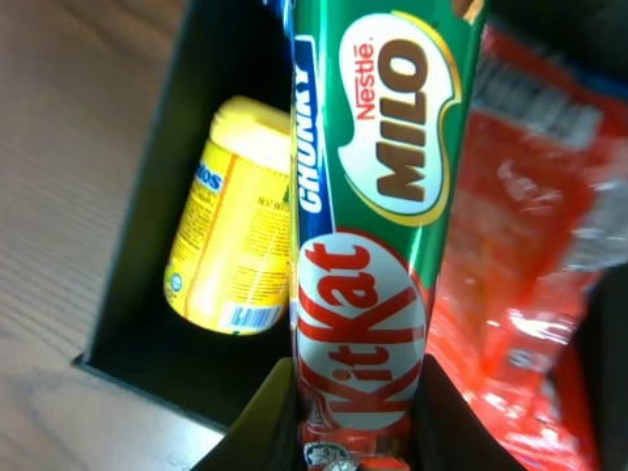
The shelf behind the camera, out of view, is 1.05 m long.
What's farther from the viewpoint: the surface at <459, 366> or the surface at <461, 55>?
the surface at <459, 366>
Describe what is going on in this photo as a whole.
A dark gripper holds a wrapped chocolate bar upright in front of the camera. Behind it is a black box or tray containing a yellow container and shiny red packaging.
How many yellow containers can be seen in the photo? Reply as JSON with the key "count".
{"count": 1}
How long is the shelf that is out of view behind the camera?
The shelf is 1.05 m long.
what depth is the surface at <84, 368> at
~165 millimeters
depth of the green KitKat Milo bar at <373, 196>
~58 millimeters
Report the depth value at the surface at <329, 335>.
~67 millimeters
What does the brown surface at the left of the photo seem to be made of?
It seems to be made of wood.
